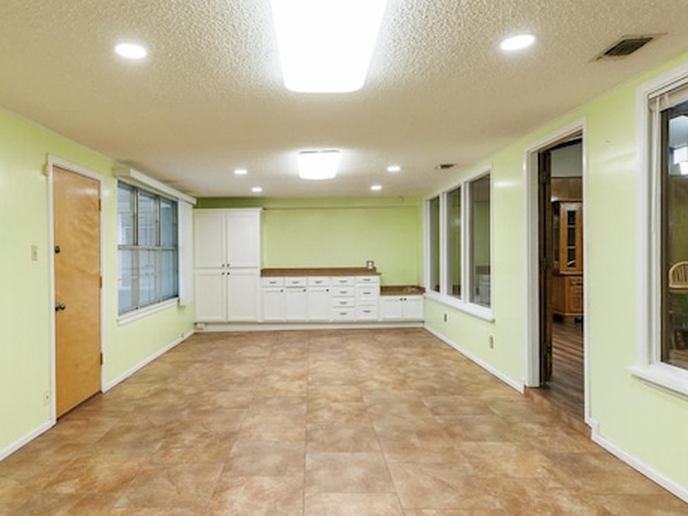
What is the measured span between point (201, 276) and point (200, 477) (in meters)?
4.91

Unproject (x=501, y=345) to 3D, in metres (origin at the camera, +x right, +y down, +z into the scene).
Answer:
(1.53, 0.86, 4.31)

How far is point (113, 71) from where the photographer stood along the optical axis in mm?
2324

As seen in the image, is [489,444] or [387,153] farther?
[387,153]

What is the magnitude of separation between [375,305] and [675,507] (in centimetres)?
522

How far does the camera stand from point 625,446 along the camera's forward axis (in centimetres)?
258

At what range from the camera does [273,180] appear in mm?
5711

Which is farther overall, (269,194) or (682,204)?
(269,194)

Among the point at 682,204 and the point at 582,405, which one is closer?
the point at 682,204

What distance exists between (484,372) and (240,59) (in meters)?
3.72

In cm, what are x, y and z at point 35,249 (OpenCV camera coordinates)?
(-215, -5, 311)

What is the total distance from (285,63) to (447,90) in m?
1.21

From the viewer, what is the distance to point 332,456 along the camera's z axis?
2668 millimetres

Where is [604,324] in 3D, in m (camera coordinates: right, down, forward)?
(1.65, 0.43, 2.82)

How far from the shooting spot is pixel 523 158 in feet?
12.7

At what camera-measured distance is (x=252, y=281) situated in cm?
705

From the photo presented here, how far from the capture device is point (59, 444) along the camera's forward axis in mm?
2883

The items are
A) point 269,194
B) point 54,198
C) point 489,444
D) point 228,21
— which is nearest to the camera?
point 228,21

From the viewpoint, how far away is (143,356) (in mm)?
4984

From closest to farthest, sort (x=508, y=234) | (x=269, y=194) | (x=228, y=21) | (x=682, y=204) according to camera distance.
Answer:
(x=228, y=21) → (x=682, y=204) → (x=508, y=234) → (x=269, y=194)

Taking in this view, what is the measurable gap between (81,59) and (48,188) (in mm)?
1492

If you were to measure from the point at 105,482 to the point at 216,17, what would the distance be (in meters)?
2.39

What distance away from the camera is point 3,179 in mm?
2811
